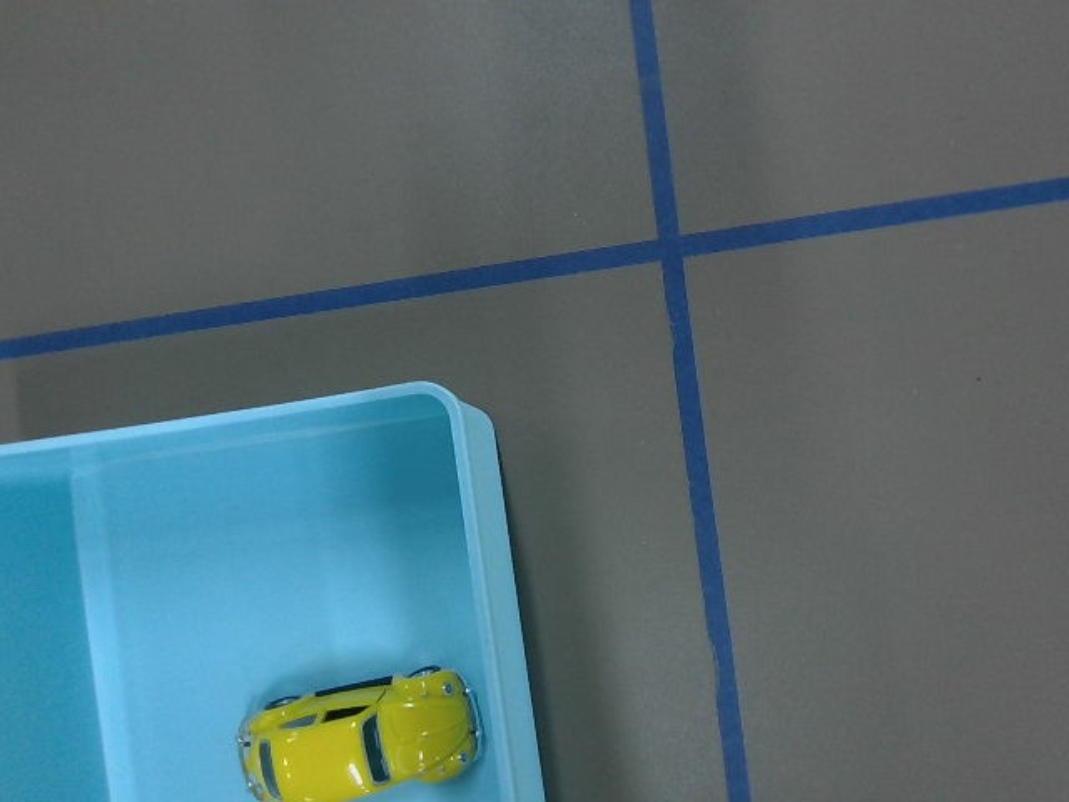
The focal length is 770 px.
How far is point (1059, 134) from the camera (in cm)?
35.0
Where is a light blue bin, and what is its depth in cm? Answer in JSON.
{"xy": [217, 563], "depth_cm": 39.3}
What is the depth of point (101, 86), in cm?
40.7
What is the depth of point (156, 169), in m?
0.403
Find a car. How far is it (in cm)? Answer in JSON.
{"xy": [346, 742], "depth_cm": 33.8}
